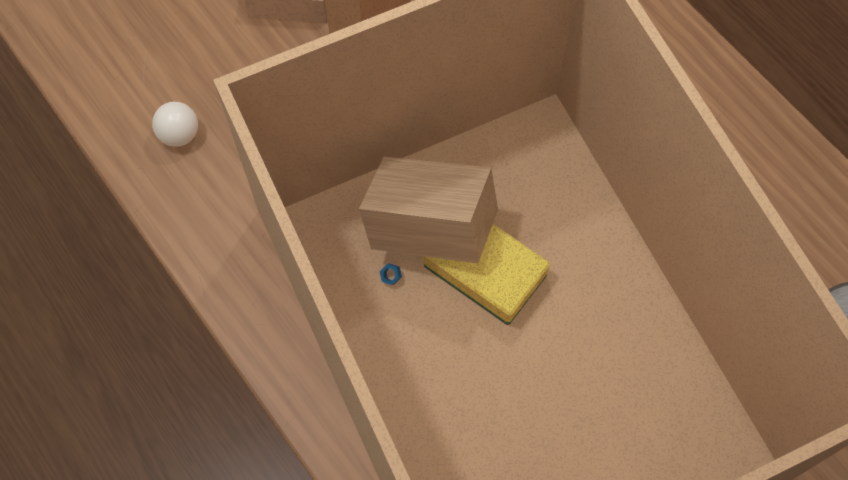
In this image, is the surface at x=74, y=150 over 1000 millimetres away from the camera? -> Yes.
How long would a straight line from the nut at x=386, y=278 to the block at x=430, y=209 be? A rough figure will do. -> 92 millimetres.
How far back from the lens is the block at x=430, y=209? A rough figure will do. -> 863 millimetres.
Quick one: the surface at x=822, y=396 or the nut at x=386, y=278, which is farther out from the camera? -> The nut at x=386, y=278.
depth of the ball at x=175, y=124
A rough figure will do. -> 953 millimetres.
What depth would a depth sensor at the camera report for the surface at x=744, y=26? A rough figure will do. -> 2021 millimetres.
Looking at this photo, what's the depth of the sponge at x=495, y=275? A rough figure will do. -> 903 millimetres.
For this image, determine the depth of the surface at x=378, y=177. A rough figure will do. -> 898 millimetres.
